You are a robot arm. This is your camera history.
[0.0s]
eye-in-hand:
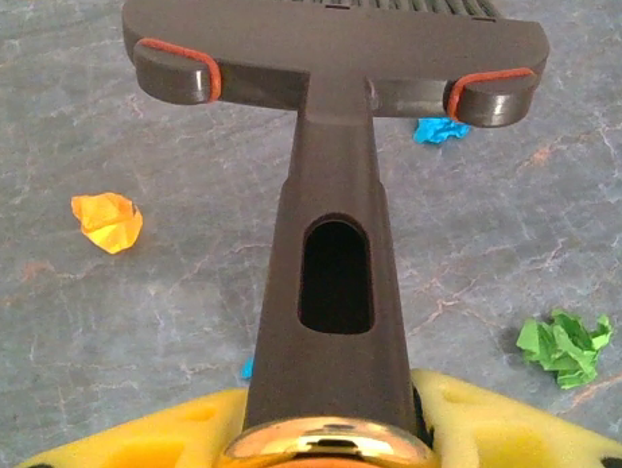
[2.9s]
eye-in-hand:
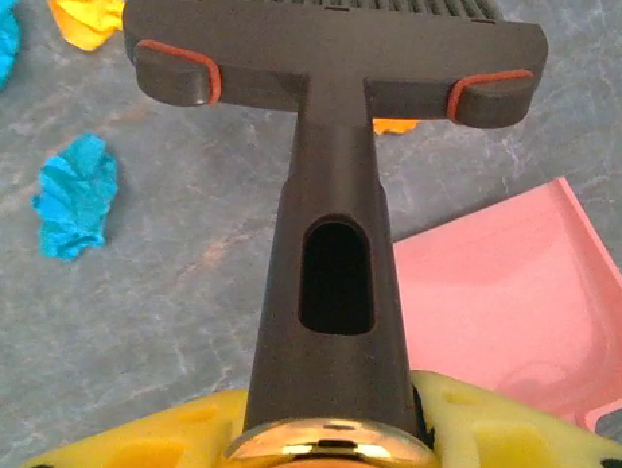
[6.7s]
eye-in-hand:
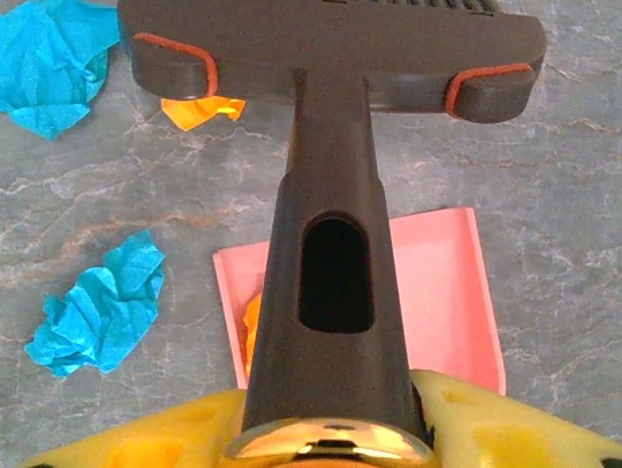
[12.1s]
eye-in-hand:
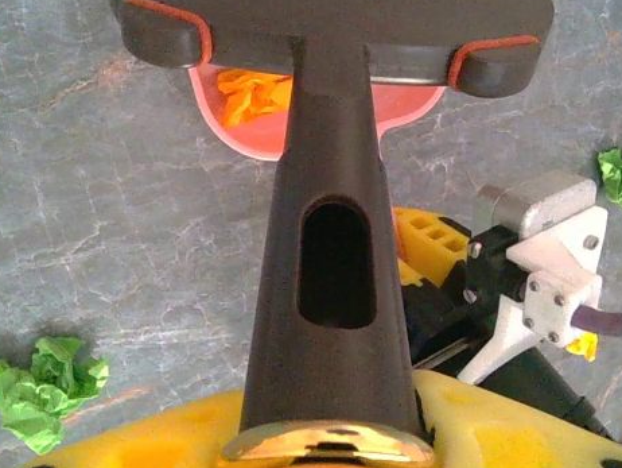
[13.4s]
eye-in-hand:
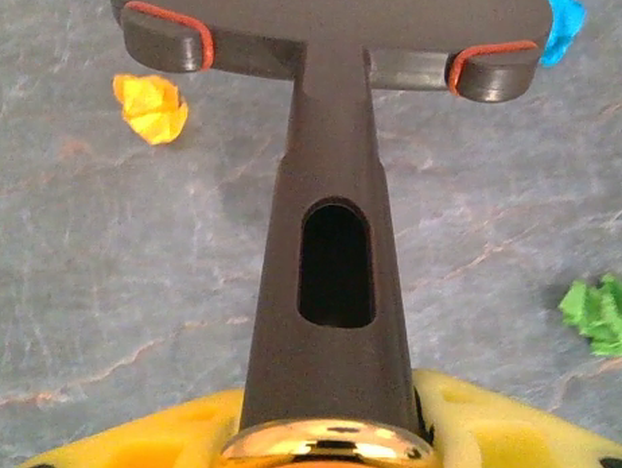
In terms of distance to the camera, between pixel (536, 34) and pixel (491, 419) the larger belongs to pixel (536, 34).
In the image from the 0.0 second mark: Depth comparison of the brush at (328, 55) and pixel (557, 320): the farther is pixel (557, 320).
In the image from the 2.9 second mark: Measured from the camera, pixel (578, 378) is 0.327 m away.
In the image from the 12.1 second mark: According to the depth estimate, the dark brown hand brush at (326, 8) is 0.150 m from the camera.
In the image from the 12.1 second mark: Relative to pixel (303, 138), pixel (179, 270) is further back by 0.175 m.
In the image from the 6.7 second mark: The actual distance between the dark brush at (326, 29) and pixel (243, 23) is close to 0.025 m.
